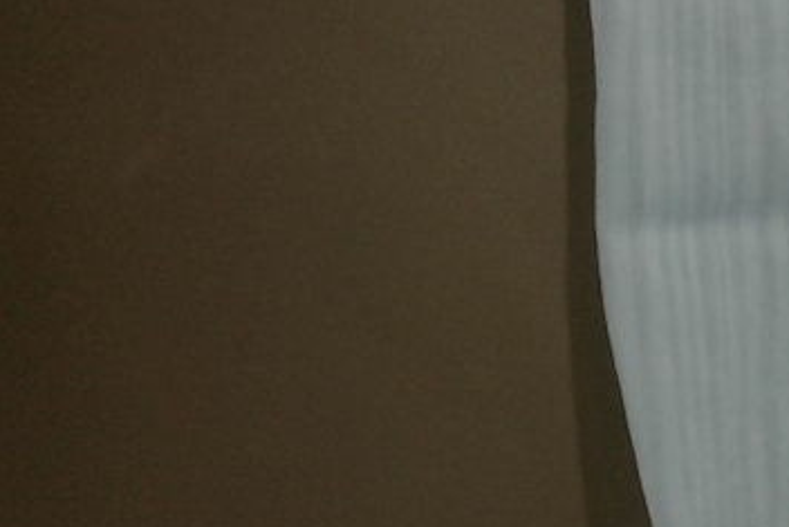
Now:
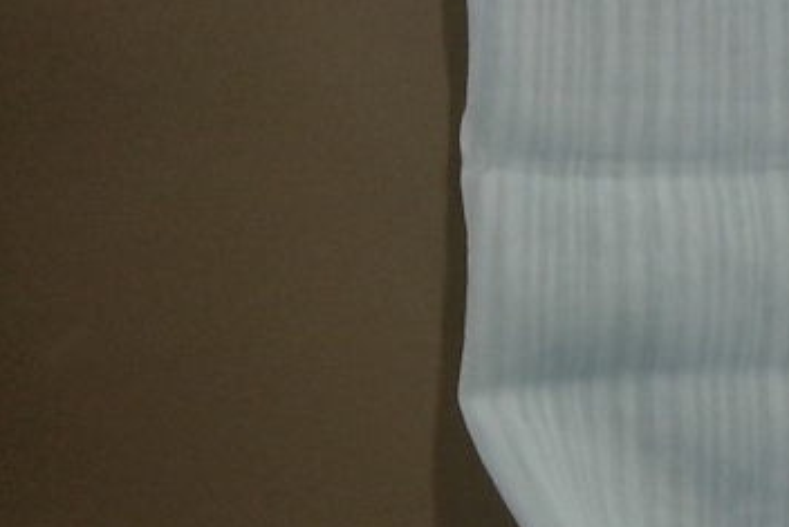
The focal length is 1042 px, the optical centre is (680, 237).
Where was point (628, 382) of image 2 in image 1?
[778, 218]
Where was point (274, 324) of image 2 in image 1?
[375, 145]
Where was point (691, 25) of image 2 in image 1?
out of view
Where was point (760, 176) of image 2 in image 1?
out of view
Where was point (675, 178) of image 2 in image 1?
out of view
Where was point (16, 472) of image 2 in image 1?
[93, 313]
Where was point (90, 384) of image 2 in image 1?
[170, 214]
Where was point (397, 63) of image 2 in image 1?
out of view
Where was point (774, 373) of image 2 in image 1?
out of view
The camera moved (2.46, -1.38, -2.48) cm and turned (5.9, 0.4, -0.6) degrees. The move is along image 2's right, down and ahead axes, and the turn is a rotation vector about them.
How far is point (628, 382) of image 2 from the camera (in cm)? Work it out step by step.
Same point in image 1: (778, 218)
Lens distortion: small
With the camera's turn undone = (778, 218) rotated by (-5.9, -0.4, 0.6) degrees = (771, 326)
Parallax in x = 771 - 628 = 143 px
Pixels from centre = 771 - 680 = 91 px
Depth = (focal length * move right - pixels from centre * move ahead) / parallax = (1042 * 2.46 - 91 * (-2.48)) / 143 = (2563.32 - (-225.68)) / 143 = 2789 / 143 = 19.5 cm
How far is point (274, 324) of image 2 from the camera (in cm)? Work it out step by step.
Same point in image 1: (375, 145)
Lens distortion: small
With the camera's turn undone = (375, 145) rotated by (-5.9, -0.4, 0.6) degrees = (369, 249)
Parallax in x = 369 - 274 = 95 px
Pixels from centre = 369 - 680 = -311 px
Depth = (focal length * move right - pixels from centre * move ahead) / parallax = (1042 * 2.46 - (-311) * (-2.48)) / 95 = (2563.32 - 771.28) / 95 = 1792.04 / 95 = 18.9 cm
